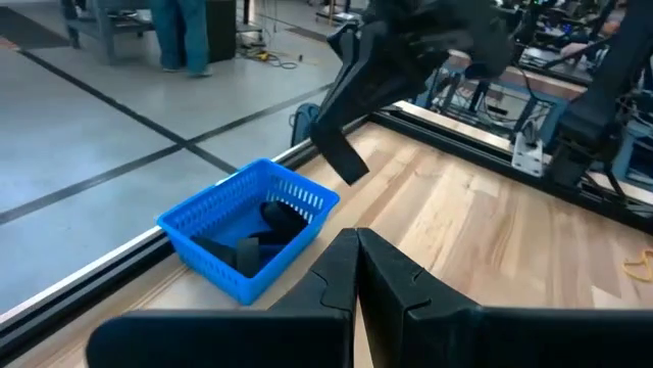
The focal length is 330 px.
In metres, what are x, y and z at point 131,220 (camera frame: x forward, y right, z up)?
(1.509, -0.907, -0.153)

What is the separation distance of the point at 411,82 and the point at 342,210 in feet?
0.771

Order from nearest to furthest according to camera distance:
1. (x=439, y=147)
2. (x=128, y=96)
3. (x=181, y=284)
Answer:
(x=181, y=284) → (x=439, y=147) → (x=128, y=96)

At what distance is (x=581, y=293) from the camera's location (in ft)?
1.272

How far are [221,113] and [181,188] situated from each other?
976 millimetres

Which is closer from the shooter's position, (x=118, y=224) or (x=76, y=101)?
(x=118, y=224)

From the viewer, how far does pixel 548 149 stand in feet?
2.198

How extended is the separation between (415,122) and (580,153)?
0.292 meters

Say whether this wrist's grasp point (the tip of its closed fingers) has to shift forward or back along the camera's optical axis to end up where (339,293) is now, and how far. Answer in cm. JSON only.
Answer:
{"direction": "back", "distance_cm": 4.7}

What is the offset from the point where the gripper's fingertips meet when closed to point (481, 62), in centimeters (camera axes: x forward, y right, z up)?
(8.4, 8.0, 9.2)

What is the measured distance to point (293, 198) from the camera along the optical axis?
15.50 inches

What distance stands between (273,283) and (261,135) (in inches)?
84.54

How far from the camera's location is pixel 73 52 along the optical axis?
3.024m

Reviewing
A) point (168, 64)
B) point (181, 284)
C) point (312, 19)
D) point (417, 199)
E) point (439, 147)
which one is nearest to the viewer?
point (181, 284)

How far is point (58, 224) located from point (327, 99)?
168.1 cm

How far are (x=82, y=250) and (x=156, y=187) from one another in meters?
0.481

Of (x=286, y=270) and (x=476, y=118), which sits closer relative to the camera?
(x=286, y=270)

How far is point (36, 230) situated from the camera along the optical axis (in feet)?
4.507

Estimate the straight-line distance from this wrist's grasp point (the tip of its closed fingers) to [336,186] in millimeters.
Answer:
372

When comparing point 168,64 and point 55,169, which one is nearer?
point 55,169

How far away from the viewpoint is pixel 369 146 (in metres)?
0.598

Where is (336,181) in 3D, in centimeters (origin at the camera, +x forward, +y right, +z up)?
(49.1, 1.1, 0.8)

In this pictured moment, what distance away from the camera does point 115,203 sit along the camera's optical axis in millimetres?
1578

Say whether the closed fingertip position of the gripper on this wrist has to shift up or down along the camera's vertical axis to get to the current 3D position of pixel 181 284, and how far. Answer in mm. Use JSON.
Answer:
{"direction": "down", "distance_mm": 72}

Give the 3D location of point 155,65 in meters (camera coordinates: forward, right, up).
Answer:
(3.100, -1.635, 1.141)

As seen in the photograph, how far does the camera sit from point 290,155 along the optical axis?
0.498 metres

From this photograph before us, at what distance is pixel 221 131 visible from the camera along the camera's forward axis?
7.610 feet
